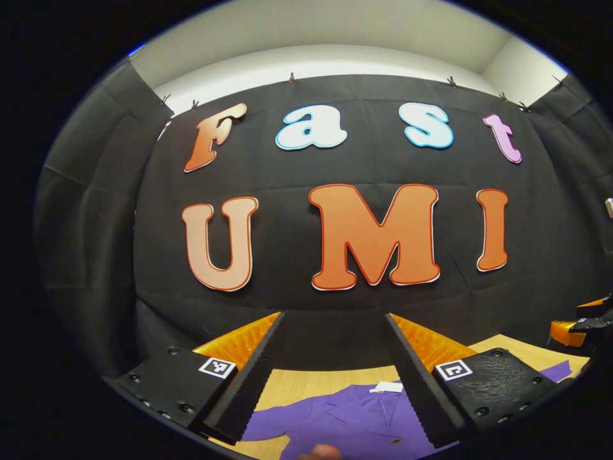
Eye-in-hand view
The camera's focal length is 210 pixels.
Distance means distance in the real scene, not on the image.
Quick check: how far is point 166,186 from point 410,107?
33.3cm

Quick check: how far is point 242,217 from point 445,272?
21.0cm

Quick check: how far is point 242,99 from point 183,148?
11.2cm

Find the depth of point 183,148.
22.7cm

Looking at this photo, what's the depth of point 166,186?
22.0cm

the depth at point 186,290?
20.3cm

